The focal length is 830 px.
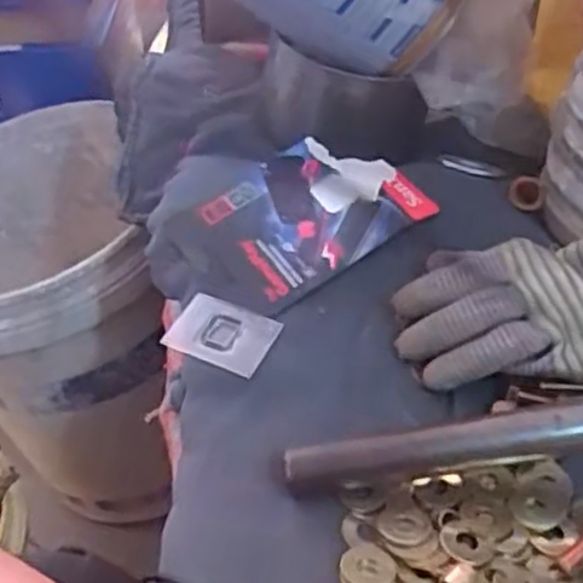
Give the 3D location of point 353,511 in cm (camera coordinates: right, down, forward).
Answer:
(3.0, 10.4, 41.1)

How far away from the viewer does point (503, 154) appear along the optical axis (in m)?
0.597

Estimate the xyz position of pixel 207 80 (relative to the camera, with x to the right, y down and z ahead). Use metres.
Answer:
(-0.075, -0.190, 0.726)

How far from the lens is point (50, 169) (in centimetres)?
95.6

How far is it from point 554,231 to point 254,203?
0.637 ft

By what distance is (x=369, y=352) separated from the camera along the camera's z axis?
482 mm

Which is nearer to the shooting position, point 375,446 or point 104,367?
point 375,446

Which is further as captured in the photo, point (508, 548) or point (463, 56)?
point (463, 56)

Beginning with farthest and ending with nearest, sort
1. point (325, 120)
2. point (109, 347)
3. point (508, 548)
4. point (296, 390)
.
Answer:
point (109, 347), point (325, 120), point (296, 390), point (508, 548)

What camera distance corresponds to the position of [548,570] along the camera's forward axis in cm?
38.7

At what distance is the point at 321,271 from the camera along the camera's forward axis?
1.682 feet

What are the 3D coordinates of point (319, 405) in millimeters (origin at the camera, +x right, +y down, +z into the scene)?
(15, 61, 455)

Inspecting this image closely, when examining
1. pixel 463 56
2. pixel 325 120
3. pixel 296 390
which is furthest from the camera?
pixel 325 120

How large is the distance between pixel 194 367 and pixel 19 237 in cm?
57.0

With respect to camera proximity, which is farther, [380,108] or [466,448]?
[380,108]

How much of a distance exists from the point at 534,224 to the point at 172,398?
0.255 metres

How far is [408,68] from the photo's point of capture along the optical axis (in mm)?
559

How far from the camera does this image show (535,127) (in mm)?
630

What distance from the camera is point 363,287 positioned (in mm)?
506

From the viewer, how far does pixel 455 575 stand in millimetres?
374

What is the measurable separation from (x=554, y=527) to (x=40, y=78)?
824 millimetres

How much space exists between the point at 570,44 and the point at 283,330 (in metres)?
0.350

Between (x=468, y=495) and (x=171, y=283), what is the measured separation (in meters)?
0.225
